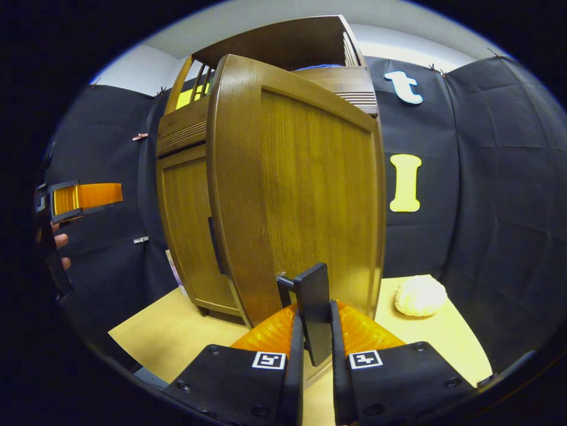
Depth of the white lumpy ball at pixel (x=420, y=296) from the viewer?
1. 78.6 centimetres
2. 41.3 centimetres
2

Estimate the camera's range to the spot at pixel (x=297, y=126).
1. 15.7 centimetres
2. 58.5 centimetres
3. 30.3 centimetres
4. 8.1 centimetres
1

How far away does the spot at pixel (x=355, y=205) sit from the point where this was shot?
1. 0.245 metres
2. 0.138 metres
1

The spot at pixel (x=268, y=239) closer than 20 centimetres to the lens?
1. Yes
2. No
1

